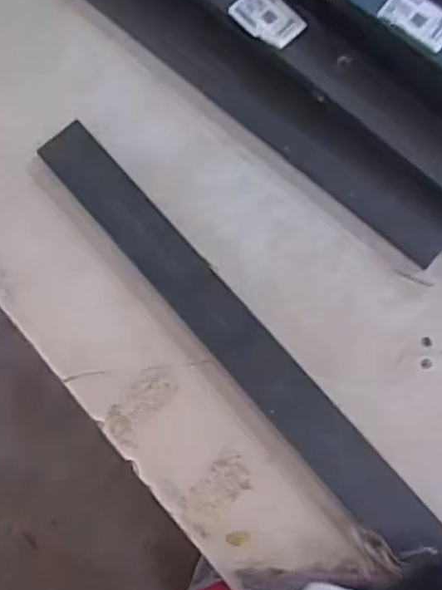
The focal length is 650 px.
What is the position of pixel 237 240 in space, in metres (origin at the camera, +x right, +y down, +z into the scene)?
(0.015, -0.045, 0.590)

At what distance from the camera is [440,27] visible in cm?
55.6

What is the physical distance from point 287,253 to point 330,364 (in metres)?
0.106

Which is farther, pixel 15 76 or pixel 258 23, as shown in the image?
pixel 15 76

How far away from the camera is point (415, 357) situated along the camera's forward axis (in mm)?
553

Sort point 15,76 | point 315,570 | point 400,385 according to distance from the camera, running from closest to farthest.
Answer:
point 315,570 < point 400,385 < point 15,76

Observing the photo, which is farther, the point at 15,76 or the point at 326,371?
the point at 15,76

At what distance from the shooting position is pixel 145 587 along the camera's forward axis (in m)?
1.211

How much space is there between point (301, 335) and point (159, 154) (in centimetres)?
21.6

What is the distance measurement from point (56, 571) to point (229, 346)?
2.947ft

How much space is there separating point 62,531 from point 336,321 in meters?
0.912

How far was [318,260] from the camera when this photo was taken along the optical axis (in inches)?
22.84

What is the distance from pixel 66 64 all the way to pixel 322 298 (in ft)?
1.101

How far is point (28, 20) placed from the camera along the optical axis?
0.679 m

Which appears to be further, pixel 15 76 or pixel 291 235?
pixel 15 76

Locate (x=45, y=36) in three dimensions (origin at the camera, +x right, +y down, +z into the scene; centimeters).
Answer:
(-16.8, -24.2, 67.3)

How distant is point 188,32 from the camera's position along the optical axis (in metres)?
0.637

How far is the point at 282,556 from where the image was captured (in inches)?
19.82

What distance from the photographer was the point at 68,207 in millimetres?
617

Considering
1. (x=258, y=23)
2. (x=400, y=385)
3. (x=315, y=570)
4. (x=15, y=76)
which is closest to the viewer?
(x=315, y=570)

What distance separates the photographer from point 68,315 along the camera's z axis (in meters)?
0.590

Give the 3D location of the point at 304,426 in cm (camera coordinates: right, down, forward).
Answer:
(7.0, 11.1, 52.8)
